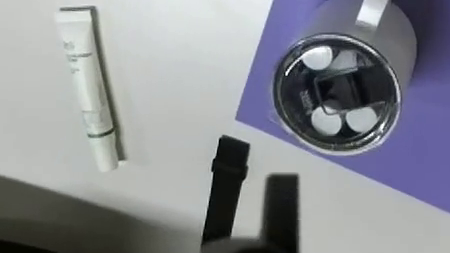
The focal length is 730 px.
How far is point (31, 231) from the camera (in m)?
0.73
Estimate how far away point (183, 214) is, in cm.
67.6
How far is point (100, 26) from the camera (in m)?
0.61
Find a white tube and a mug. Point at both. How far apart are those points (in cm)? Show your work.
White tube: pixel (76, 25), depth ≈ 60.0 cm
Mug: pixel (342, 73), depth ≈ 47.0 cm
Offset in the image plane ≈ 21.6 cm
Depth offset = 60.0 - 47.0 = 13.0 cm
Total distance = sqrt(offset in the image plane^2 + depth offset^2) = sqrt(21.6^2 + 13.0^2) = 25.2 cm
